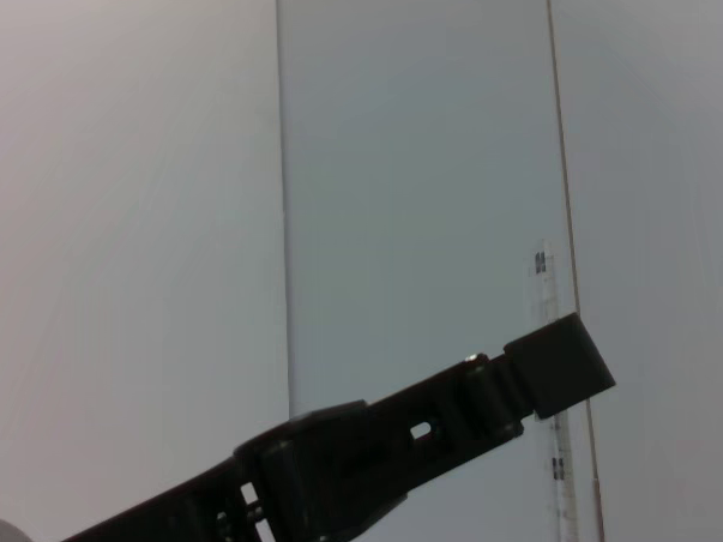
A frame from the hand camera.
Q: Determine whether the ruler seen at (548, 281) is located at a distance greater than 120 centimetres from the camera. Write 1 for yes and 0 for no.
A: 0
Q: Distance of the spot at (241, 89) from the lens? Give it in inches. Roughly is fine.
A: 31
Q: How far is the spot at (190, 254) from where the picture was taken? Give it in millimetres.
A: 733
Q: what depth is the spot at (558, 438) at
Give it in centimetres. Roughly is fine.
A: 51
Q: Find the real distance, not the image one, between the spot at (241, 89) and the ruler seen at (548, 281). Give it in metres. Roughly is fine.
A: 0.43
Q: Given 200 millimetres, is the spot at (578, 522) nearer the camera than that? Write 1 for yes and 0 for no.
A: 0
